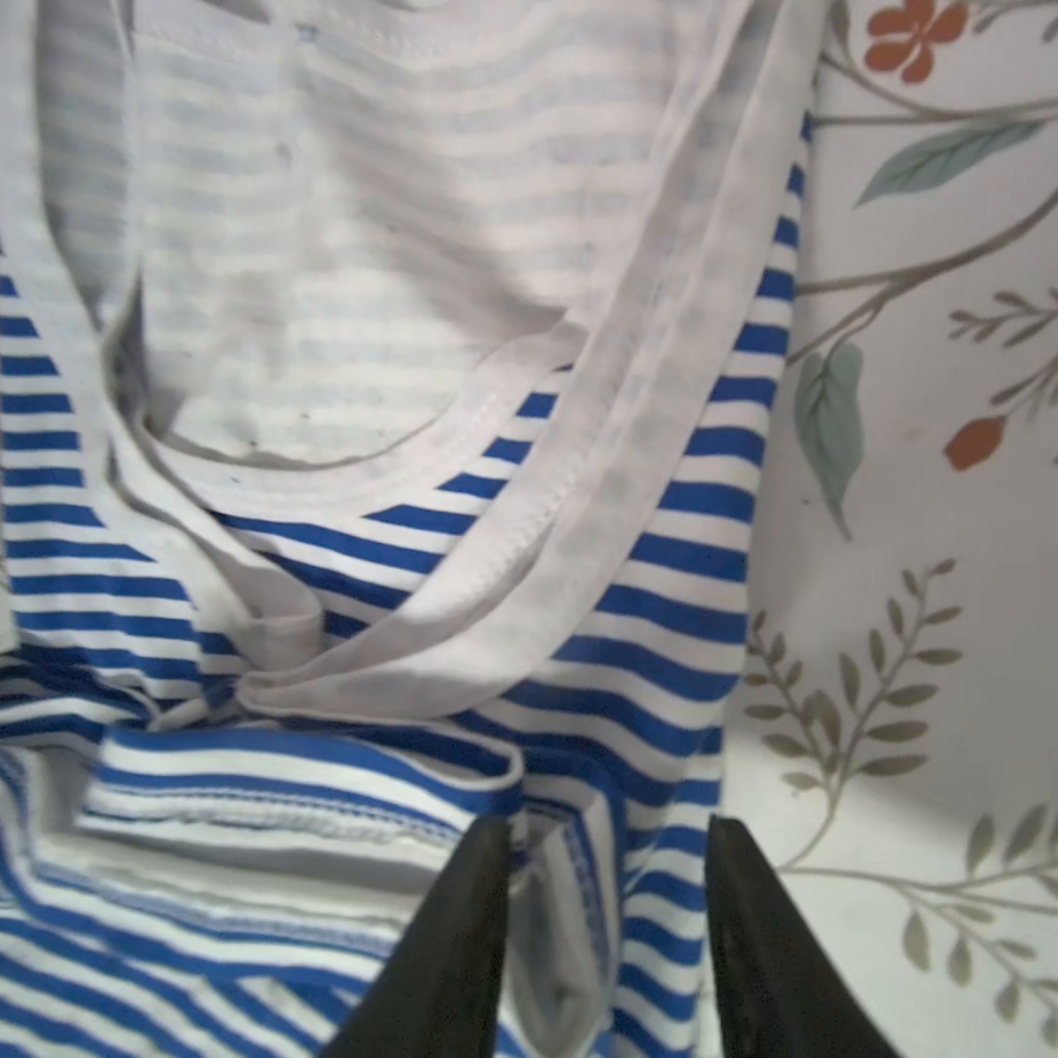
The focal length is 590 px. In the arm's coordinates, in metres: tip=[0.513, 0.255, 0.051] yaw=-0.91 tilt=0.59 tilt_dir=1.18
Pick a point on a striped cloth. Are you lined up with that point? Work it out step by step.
Striped cloth: at (182, 865)
Going straight down, the gripper lands at: (645, 803)
Offset right in the image ≈ -0.091 m
Offset up in the image ≈ -0.014 m
Image right, in the arm's axes = (cos(yaw), sin(yaw)) = (cos(-0.91), sin(-0.91)) = (0.614, -0.790)
Image up, in the arm's axes = (-sin(yaw), cos(yaw)) = (0.790, 0.614)
Move = offset right · image right + offset up · image up = -0.091 · (0.614, -0.790) + (-0.014) · (0.790, 0.614) = (-0.067, 0.063) m
New position = tip + move = (0.513, 0.255) + (-0.067, 0.063) = (0.446, 0.318) m
Distance to move = √((-0.067)² + 0.063²) = 0.092 m
Lined up (within 0.02 m)? 0.092 ≥ 0.02, so no
